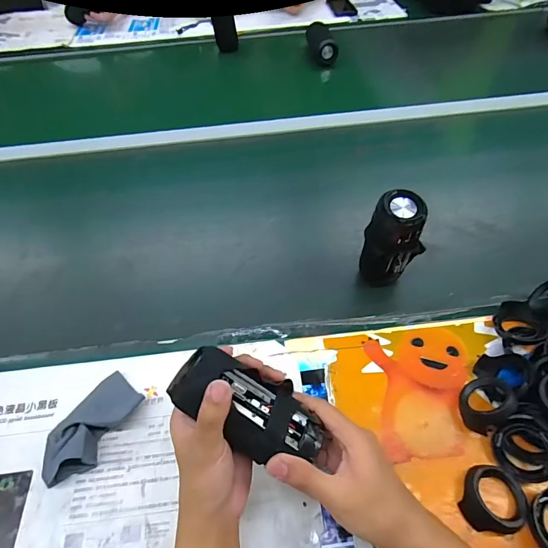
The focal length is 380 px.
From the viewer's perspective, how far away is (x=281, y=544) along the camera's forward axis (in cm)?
38.1

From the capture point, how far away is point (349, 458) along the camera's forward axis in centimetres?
34.9

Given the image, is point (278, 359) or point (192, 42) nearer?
point (278, 359)

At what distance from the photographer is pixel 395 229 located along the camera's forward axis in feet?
1.57

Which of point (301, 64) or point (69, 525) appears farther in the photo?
point (301, 64)

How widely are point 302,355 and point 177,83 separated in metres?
1.31

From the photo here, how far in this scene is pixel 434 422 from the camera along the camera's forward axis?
44.5 cm

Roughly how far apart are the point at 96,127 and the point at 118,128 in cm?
7.9

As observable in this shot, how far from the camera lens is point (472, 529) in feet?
1.25

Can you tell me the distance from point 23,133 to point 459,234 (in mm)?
1464

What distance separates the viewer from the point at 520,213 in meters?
1.03

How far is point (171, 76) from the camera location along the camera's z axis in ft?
4.63

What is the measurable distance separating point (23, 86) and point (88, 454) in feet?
4.52

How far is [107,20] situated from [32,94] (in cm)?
36.6

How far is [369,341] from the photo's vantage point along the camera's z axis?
0.51 metres

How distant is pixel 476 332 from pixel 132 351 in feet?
1.55

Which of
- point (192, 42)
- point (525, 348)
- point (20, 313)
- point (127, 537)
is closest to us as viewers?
point (127, 537)

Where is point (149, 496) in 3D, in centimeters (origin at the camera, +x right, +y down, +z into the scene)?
(-13.8, 24.6, 41.6)

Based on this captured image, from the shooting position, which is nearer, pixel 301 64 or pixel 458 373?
pixel 458 373

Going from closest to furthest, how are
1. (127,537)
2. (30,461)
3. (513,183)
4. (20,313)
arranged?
1. (127,537)
2. (30,461)
3. (20,313)
4. (513,183)

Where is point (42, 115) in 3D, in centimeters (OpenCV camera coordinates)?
(-83.5, -57.2, 135.7)

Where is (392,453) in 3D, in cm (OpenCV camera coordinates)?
(13.6, 20.5, 43.2)

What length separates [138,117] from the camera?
146.8cm
